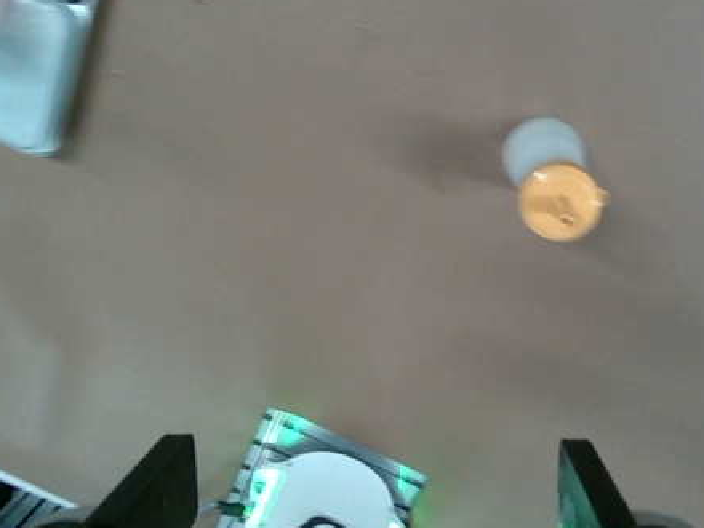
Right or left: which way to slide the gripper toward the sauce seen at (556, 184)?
right
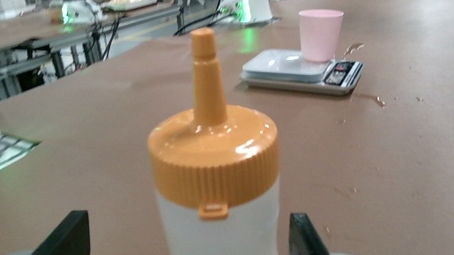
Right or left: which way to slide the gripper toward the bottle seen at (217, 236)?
right
